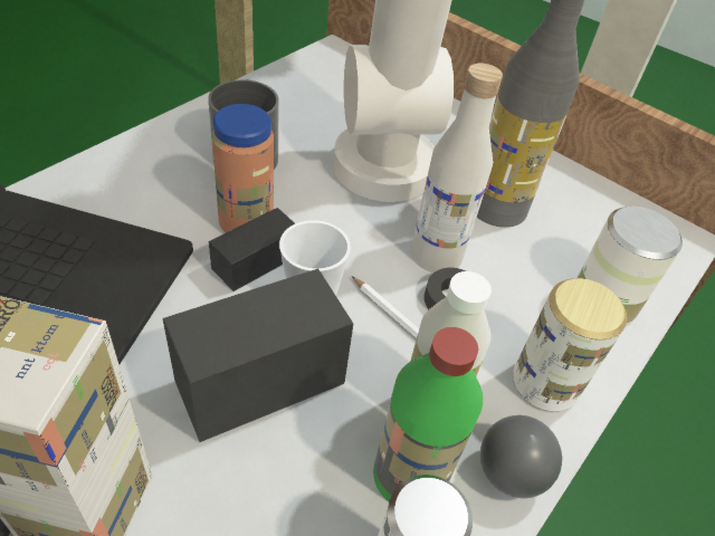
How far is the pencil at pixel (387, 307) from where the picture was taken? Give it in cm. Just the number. 66.6
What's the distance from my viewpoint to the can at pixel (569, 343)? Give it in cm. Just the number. 53.5
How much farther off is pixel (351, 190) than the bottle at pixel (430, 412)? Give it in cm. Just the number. 35.6
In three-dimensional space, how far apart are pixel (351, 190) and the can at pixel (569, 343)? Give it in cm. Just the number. 35.0
